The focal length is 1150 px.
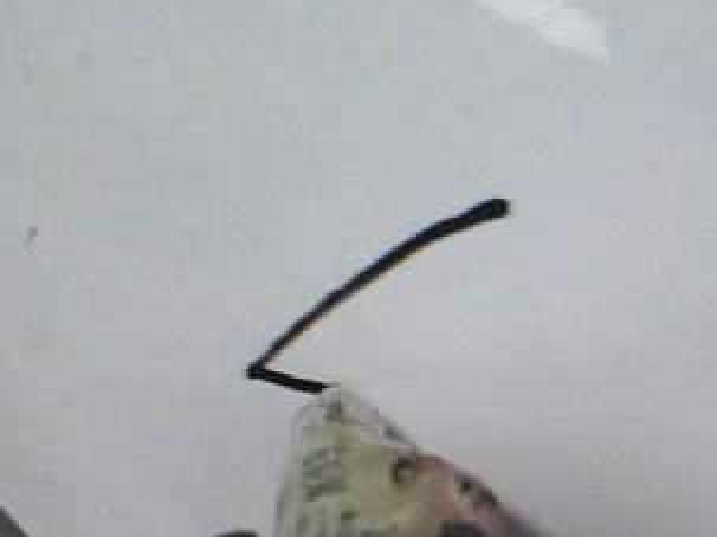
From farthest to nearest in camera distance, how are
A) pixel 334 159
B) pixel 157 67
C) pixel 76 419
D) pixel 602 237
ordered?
pixel 76 419, pixel 157 67, pixel 334 159, pixel 602 237

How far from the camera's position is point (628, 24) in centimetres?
16.6

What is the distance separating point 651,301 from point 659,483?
0.085 ft

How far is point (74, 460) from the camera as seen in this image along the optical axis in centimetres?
25.2

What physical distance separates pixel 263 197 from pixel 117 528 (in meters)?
0.082

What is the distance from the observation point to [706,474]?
16.0cm

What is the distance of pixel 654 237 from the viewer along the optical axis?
6.46 inches

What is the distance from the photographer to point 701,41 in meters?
0.159

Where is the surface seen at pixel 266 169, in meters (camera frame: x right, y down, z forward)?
(-0.017, -0.018, 0.213)

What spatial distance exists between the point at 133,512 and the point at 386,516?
13.2 centimetres

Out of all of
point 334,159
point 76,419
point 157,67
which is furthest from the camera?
point 76,419

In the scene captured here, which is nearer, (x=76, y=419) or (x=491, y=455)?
(x=491, y=455)

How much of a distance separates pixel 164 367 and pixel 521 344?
0.275 ft

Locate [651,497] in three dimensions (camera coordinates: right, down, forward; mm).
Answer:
(42, 33, 166)

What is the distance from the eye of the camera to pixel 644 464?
0.546 ft

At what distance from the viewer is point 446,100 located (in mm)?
187

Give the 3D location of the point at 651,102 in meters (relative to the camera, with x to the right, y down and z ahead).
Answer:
(0.041, -0.023, 0.164)

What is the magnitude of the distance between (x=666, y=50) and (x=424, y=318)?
0.188 ft

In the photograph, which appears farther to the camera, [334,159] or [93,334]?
[93,334]

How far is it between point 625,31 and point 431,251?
4.6cm

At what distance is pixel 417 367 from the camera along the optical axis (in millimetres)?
192

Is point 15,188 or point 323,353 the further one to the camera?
point 15,188

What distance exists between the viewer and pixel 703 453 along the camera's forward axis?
6.31 inches
